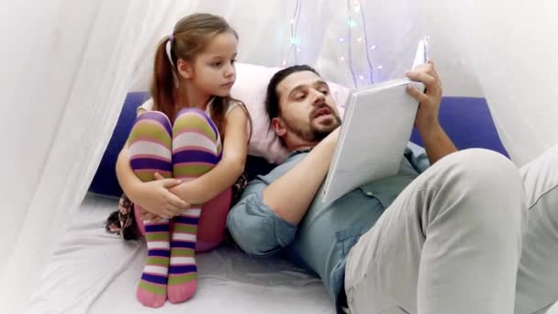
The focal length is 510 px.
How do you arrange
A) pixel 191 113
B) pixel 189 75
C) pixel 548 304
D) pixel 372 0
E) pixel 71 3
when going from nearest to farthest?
1. pixel 71 3
2. pixel 548 304
3. pixel 191 113
4. pixel 189 75
5. pixel 372 0

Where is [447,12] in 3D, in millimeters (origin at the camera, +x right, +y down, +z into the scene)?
(421, -362, 1264)

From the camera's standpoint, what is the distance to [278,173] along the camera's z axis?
1077 millimetres

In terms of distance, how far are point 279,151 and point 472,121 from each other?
514 mm

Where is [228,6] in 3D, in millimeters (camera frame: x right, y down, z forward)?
(-144, -433, 1458)

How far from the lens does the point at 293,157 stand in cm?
113

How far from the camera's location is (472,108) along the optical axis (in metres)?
1.36

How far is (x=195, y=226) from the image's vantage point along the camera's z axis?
3.43 feet

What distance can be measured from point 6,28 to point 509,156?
1036 millimetres

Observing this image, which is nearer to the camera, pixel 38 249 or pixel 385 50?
pixel 38 249

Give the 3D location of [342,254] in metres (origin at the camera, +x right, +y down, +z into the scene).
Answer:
(0.11, 0.18, 0.91)

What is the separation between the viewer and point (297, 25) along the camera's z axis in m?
1.50

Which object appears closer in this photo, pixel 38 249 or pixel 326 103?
pixel 38 249

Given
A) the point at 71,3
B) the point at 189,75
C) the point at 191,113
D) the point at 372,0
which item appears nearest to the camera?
the point at 71,3

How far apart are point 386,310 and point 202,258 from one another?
482 mm

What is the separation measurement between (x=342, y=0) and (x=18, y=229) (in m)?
1.10

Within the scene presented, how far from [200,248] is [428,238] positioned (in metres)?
0.59

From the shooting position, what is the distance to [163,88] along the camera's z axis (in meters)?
1.22

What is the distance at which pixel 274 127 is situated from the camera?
1273 mm

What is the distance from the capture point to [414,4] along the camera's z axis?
56.9 inches

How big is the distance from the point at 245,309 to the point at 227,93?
50cm

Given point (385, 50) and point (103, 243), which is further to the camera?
point (385, 50)

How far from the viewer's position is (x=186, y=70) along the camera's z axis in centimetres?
118
